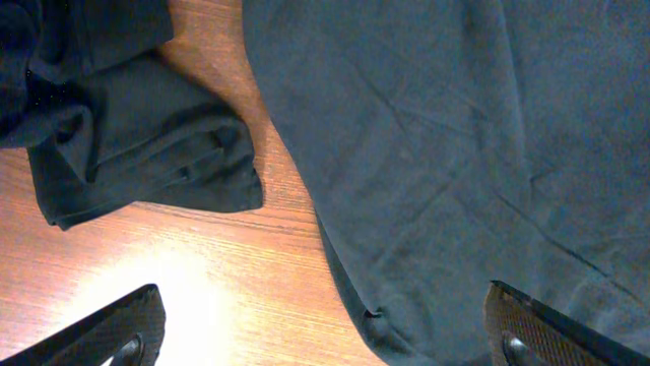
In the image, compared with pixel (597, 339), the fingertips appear higher.
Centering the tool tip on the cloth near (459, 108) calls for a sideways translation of 10 cm to the right.
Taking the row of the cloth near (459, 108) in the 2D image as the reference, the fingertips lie below it.
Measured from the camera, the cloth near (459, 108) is 25 cm away.
